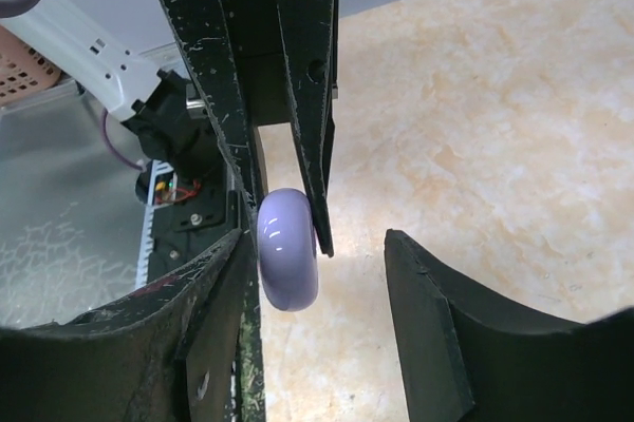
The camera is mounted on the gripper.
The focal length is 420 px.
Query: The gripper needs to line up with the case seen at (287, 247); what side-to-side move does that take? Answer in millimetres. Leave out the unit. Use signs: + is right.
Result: -11
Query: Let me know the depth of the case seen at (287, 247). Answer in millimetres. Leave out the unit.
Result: 147
